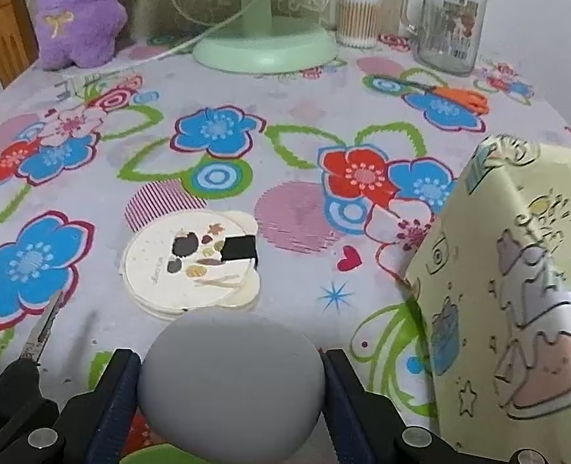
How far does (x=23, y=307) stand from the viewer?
19.3cm

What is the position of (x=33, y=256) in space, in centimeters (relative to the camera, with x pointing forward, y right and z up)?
(22.1, -16.0, -1.4)

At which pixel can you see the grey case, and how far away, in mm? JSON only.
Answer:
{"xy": [230, 392], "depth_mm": 102}

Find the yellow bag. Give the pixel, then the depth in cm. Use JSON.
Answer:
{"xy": [561, 280], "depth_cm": 9.1}

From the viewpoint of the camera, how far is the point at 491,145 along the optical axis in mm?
133

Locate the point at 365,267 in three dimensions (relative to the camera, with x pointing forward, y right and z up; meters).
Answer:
(0.223, 0.045, -0.020)

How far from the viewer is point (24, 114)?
0.365 metres

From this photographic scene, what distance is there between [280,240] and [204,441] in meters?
0.151

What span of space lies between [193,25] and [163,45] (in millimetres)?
72

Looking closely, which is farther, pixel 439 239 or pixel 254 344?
pixel 439 239

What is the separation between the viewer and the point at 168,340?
4.51 inches

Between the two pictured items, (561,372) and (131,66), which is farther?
(131,66)

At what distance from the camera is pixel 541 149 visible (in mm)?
137

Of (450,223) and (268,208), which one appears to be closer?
(450,223)

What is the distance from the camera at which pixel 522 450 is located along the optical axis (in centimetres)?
6.9

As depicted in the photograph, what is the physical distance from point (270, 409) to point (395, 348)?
106 mm

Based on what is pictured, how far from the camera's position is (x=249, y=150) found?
0.301 meters

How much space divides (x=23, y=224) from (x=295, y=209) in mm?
189

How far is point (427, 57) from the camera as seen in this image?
43.6cm
